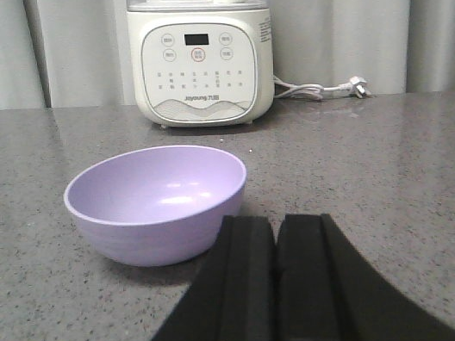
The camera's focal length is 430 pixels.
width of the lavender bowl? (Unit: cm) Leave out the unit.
11.4
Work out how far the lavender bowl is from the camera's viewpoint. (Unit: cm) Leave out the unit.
37.3
